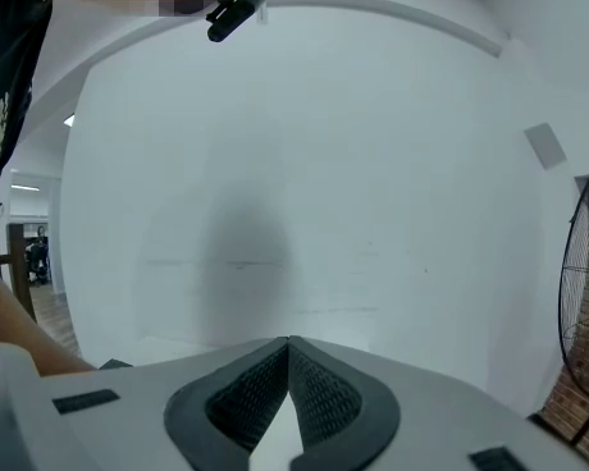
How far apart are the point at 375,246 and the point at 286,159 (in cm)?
37.6

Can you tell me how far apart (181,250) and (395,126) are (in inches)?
31.88

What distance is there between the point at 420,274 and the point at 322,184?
0.426 meters

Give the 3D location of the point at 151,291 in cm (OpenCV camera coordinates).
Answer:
(-50.8, 19.7, 57.5)

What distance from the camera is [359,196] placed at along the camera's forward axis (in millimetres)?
556

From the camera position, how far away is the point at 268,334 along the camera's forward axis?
0.562m

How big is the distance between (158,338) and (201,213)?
0.508 meters

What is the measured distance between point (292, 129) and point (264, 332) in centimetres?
63.8

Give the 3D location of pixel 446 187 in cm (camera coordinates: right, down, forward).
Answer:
(51.2, -16.4, 54.9)

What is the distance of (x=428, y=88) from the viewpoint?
1.780ft

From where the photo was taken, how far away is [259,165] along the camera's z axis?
560 millimetres

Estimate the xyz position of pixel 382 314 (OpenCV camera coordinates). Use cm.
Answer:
(27.9, 24.9, 55.6)

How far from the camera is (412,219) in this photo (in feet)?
1.815

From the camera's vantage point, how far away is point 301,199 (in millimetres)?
560

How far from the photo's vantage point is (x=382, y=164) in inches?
21.77

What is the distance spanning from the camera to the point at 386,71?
1.787ft

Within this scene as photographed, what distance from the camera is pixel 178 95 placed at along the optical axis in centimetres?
55.7

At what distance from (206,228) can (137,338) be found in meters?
0.558
